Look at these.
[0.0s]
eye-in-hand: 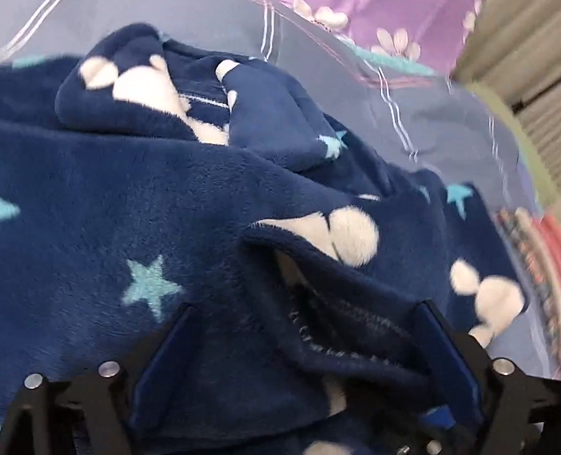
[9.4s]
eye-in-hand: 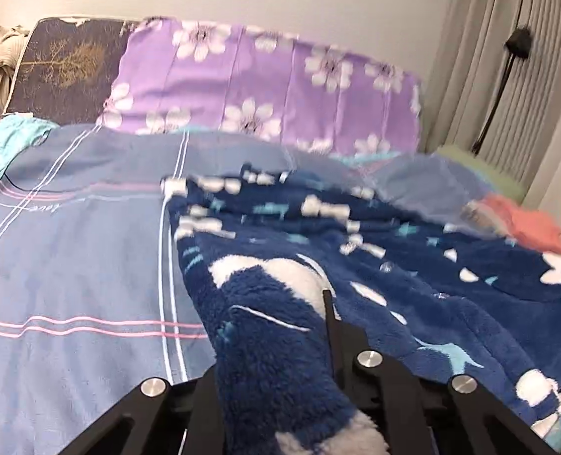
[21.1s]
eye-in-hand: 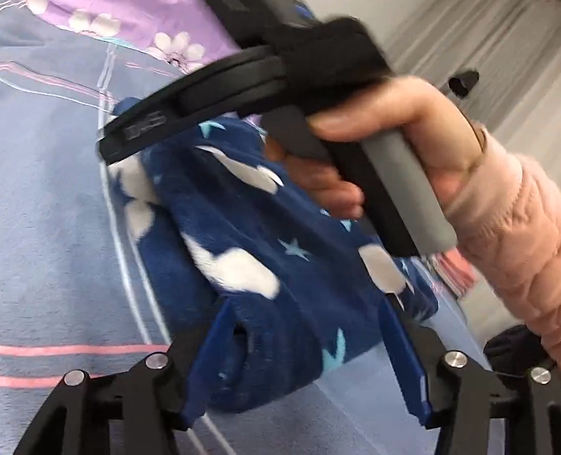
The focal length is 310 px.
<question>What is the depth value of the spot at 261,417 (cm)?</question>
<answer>Approx. 13.6 cm.</answer>
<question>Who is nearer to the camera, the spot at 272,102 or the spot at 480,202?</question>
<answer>The spot at 272,102.</answer>
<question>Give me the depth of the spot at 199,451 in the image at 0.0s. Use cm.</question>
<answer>Approx. 9.3 cm.</answer>
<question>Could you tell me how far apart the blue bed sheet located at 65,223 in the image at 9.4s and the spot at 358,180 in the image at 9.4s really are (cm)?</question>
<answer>Approx. 86.4 cm.</answer>
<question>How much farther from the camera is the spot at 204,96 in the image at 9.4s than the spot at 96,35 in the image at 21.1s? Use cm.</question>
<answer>45.7 cm.</answer>
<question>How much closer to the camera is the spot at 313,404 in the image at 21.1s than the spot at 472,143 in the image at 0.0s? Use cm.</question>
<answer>40.3 cm.</answer>
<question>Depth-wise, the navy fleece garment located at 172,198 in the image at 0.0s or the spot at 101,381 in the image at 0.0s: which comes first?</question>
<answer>The spot at 101,381 in the image at 0.0s.</answer>
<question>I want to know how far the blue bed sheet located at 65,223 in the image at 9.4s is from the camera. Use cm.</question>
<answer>Approx. 38.6 cm.</answer>
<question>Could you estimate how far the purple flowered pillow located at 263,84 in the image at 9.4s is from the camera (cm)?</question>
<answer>Approx. 117.2 cm.</answer>
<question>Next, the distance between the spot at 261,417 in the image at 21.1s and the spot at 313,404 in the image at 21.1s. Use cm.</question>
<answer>Approx. 4.3 cm.</answer>
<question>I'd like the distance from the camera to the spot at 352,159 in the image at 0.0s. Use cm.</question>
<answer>Approx. 23.8 cm.</answer>
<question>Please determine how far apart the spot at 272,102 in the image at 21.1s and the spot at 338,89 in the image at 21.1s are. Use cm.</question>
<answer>Approx. 2.6 cm.</answer>
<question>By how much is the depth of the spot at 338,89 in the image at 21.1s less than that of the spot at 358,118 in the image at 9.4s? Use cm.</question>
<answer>121.3 cm.</answer>
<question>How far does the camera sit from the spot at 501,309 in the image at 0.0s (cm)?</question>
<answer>Approx. 19.0 cm.</answer>
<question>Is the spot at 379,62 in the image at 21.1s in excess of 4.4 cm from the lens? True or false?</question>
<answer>True.</answer>
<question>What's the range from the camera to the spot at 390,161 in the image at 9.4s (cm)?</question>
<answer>Approx. 104.3 cm.</answer>
